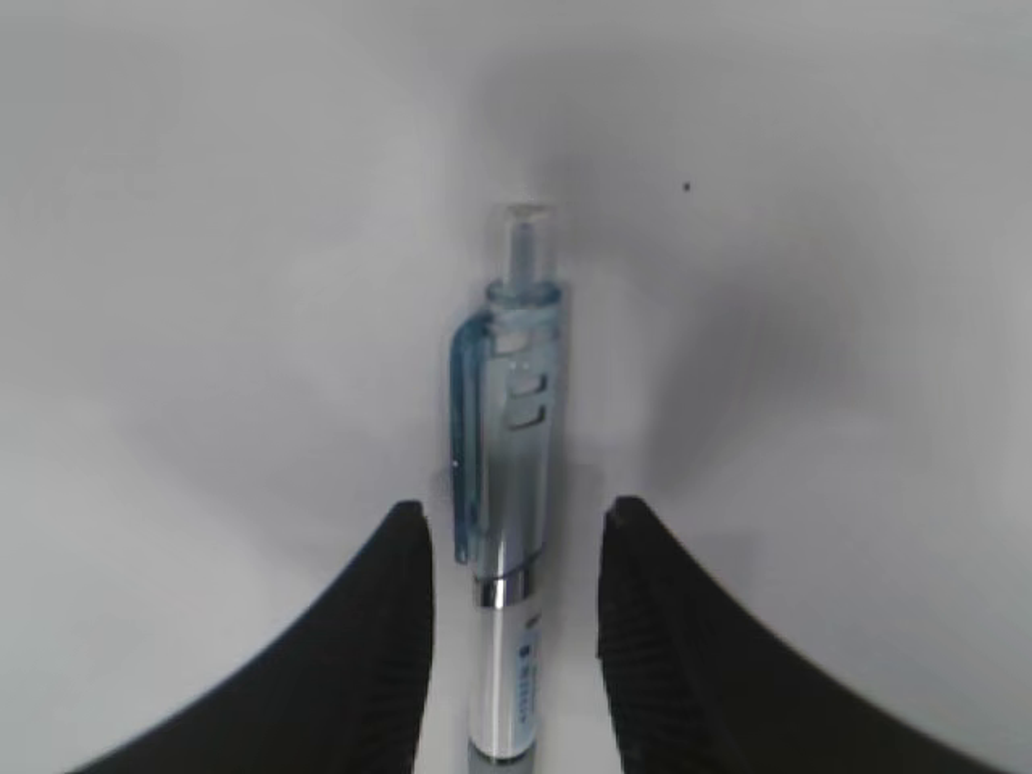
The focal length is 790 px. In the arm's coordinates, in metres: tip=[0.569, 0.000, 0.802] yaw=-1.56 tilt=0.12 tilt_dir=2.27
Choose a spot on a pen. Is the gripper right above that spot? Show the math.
Pen: at (513, 532)
Going straight down, the gripper lands at: (512, 518)
Error right in the picture ≈ 0.000 m
Error up in the picture ≈ -0.003 m
Picture right, in the arm's axes = (cos(yaw), sin(yaw)) = (cos(-1.56), sin(-1.56)) = (0.011, -1.000)
Picture up, in the arm's axes = (-sin(yaw), cos(yaw)) = (1.000, 0.011)
Move = error right · picture right + error up · picture up = 0.000 · (0.011, -1.000) + (-0.003) · (1.000, 0.011) = (-0.003, 0.000) m
Goal = tip + move = (0.569, 0.000) + (-0.003, 0.000) = (0.566, 0.000) m
Distance to move = √((-0.003)² + 0.000²) = 0.003 m
Lined up (within 0.02 m)? 0.003 < 0.02, so yes
